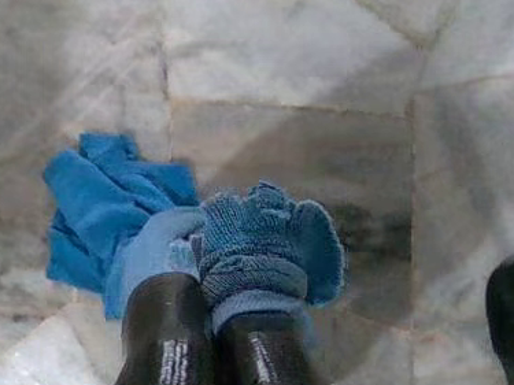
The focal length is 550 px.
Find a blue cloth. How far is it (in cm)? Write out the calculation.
Position in the image: (106, 191)
Opposite edges: (56, 279), (140, 159)
Size in the image = √((140 - 56)² + (279 - 159)²) = 146 px
Physical size ≈ 17.1 cm
Depth = focal length × physical size / size in the image = 550 × 17.1 / 146 = 64.4 cm
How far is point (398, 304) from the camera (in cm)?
61.7
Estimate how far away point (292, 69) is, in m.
0.63
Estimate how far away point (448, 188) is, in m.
0.61
